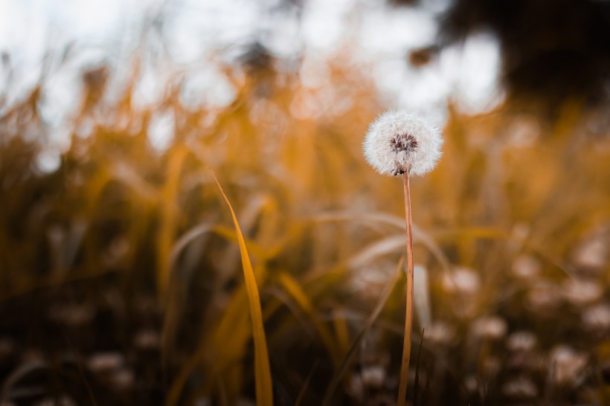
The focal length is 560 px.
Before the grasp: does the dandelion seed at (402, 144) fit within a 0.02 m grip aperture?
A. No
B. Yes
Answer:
A. No
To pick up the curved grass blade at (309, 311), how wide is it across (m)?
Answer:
0.008 m.
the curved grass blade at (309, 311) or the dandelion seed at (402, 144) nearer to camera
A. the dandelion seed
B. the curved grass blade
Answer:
A. the dandelion seed
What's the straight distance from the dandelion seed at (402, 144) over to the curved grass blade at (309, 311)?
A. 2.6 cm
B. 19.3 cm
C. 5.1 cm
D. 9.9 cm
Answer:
B. 19.3 cm
